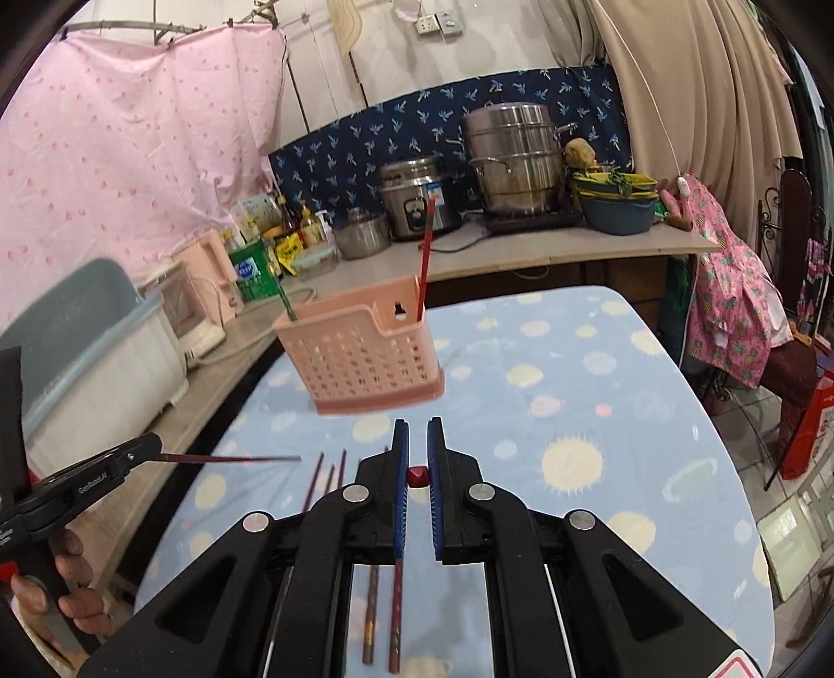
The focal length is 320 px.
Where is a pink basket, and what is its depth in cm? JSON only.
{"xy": [360, 351], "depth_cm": 37.6}
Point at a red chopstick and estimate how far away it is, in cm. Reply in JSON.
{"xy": [430, 231], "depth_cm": 35.9}
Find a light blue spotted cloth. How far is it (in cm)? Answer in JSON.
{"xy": [568, 403], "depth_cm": 33.5}
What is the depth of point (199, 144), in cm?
76.5
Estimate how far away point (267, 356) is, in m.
0.636
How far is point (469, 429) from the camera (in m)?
0.351
